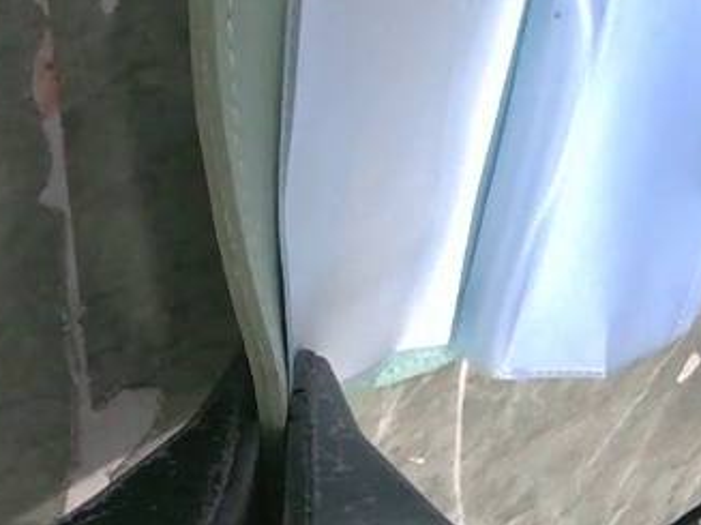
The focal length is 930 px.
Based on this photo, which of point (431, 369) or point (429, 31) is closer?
point (429, 31)

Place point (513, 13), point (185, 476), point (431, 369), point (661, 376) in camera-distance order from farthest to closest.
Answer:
point (661, 376) > point (431, 369) > point (513, 13) > point (185, 476)

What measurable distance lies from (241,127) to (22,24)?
0.095 feet

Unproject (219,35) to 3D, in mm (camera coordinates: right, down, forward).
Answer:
(-16, -28, 113)

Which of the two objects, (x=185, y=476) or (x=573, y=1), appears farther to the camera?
(x=573, y=1)

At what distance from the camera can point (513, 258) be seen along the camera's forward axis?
16.4cm

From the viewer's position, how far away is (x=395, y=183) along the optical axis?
144mm

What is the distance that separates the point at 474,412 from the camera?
20.2cm

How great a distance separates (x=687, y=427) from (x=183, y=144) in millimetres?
208

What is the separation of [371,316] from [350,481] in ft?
0.21

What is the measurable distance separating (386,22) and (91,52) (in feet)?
0.13

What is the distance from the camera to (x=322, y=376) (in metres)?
0.13

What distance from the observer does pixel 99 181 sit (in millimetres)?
120

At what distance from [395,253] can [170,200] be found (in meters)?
0.04

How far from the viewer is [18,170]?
0.368 feet

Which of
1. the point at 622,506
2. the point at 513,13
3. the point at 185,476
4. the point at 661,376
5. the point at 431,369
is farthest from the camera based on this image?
the point at 622,506

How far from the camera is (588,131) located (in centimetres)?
15.9

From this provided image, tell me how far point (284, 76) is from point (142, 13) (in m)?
0.02

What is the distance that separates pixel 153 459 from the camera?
0.10m

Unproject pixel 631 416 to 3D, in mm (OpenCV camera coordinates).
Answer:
(76, 42, 252)

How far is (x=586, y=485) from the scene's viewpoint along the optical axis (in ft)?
0.83

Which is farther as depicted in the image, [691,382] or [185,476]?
[691,382]

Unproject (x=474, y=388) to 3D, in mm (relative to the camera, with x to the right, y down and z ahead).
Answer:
(26, 27, 197)
